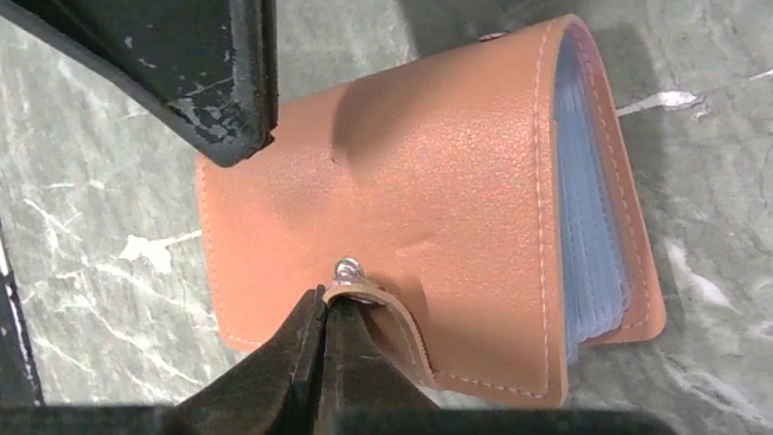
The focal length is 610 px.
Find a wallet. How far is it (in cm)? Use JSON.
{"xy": [441, 173], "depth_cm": 12.6}
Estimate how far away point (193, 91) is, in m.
0.11
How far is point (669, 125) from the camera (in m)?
0.13
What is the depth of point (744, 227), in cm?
12.1
